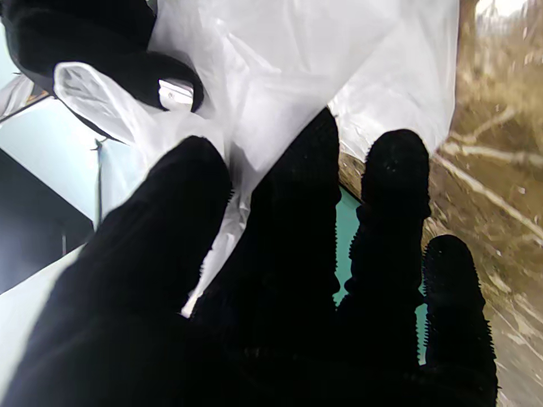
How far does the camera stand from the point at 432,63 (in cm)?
14.1

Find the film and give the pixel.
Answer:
(275, 74)

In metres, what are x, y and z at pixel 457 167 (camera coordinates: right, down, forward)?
(0.103, -0.020, 0.169)

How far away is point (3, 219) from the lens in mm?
2748

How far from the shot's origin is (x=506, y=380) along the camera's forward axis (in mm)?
274

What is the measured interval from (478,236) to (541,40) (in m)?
0.121

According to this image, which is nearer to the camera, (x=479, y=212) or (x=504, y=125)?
(x=504, y=125)

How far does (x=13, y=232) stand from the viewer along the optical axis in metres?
2.786

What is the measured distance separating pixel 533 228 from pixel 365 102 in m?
0.118

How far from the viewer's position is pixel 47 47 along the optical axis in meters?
0.134

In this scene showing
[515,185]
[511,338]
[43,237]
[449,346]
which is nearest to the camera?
[449,346]

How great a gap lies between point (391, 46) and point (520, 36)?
5.8cm

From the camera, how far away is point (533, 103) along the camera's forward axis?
0.113 meters

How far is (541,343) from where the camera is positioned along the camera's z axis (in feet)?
0.633

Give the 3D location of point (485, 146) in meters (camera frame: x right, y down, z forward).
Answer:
(0.102, -0.027, 0.144)

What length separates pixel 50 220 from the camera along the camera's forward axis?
9.878 feet

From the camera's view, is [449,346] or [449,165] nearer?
[449,346]

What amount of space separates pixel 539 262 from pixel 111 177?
2.557 meters
